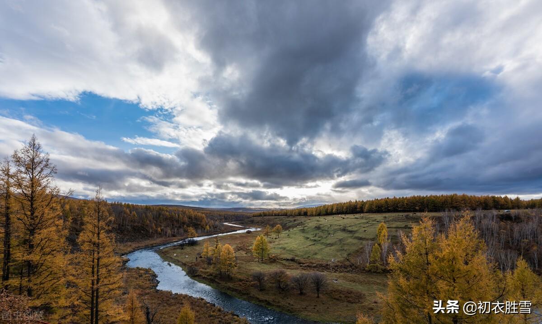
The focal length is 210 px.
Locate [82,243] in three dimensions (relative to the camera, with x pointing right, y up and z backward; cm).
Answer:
(-2051, -891, -2238)

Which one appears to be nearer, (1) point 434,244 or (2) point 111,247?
(1) point 434,244

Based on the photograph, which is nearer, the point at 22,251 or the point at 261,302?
the point at 22,251

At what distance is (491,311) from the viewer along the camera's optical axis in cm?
1268

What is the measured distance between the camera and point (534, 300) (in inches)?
721

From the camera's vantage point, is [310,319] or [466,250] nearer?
[466,250]

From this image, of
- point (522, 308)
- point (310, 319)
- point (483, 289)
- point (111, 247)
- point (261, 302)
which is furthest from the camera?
point (261, 302)

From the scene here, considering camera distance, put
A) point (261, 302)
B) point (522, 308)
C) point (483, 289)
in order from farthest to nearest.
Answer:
1. point (261, 302)
2. point (522, 308)
3. point (483, 289)

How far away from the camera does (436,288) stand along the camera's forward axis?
1424 centimetres

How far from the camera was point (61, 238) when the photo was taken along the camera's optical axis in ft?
65.7

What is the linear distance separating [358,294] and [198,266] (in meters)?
52.2

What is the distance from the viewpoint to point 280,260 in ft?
254

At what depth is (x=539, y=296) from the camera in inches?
748

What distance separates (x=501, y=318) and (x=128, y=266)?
9182 centimetres

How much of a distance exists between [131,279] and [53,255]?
47288mm

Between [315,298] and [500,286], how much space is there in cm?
3331

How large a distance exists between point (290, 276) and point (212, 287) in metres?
21.2

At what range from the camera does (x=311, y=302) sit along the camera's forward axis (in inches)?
1791

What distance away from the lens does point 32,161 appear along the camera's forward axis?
18.1m

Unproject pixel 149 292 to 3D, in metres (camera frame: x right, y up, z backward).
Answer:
(-28.89, -30.98, -48.72)

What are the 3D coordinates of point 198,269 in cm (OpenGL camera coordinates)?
(-2428, -3586, -6875)

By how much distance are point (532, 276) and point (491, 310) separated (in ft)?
74.1

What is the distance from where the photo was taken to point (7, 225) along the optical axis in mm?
17406
